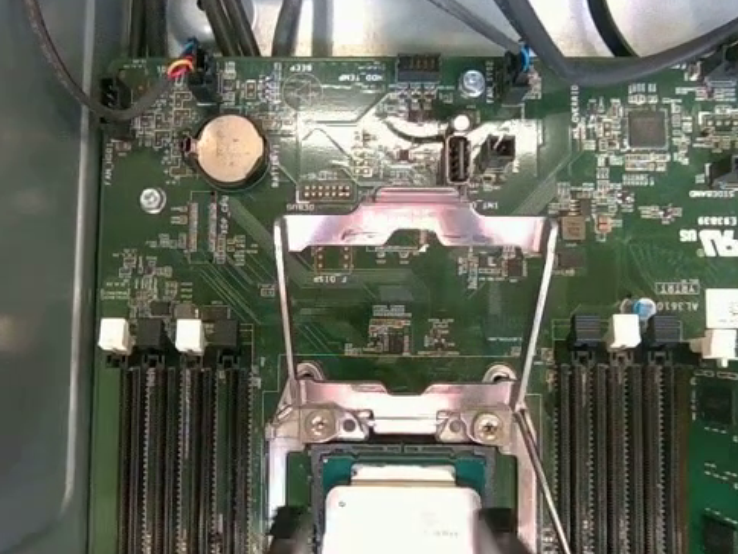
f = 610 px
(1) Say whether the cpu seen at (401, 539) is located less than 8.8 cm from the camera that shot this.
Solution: no
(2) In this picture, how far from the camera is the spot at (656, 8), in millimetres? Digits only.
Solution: 198
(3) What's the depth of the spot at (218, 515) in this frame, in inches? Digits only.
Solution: 6.6
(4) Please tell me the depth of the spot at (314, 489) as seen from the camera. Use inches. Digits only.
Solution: 6.6
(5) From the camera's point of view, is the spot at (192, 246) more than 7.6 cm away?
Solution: yes
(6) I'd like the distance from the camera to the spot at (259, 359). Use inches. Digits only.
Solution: 6.8
